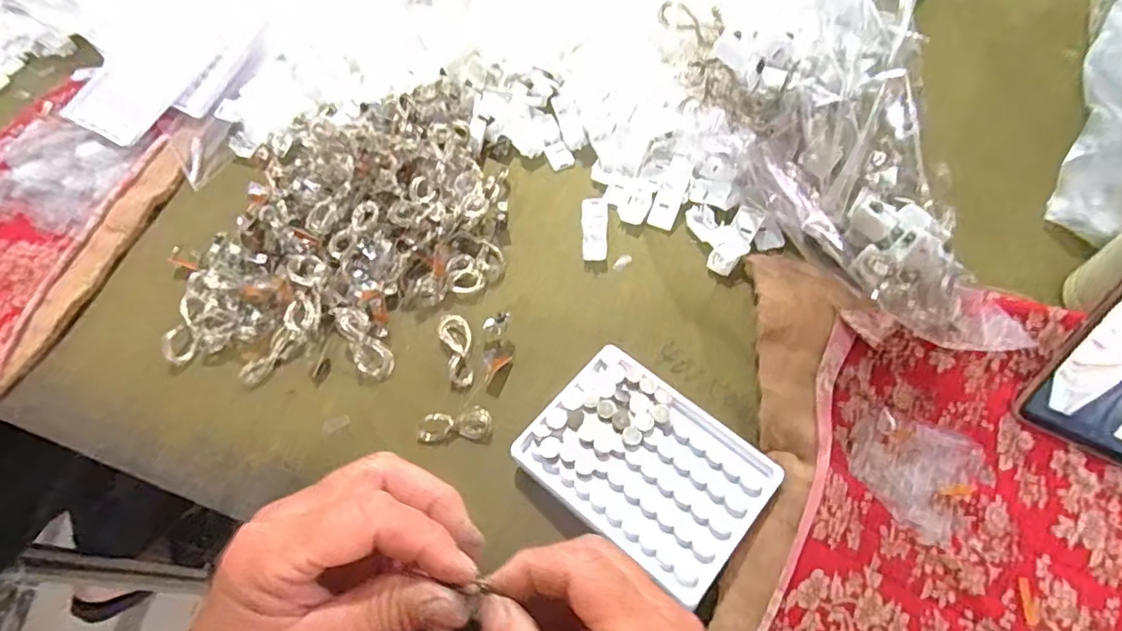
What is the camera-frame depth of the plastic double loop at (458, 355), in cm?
39.6
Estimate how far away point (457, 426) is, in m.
0.365
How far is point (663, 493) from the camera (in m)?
0.332
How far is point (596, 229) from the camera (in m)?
0.434
